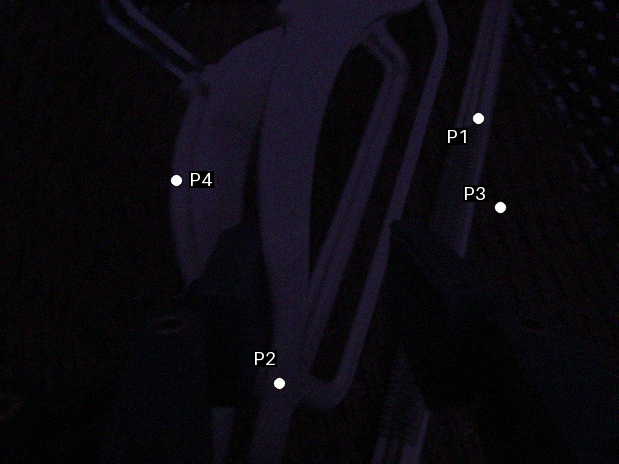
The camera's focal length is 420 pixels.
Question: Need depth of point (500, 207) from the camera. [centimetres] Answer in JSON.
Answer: {"estimate_cm": 21.9}

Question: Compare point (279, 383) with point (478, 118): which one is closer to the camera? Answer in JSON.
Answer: {"estimate": "point (279, 383)"}

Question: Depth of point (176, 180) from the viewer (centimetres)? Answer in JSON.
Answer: {"estimate_cm": 11.2}

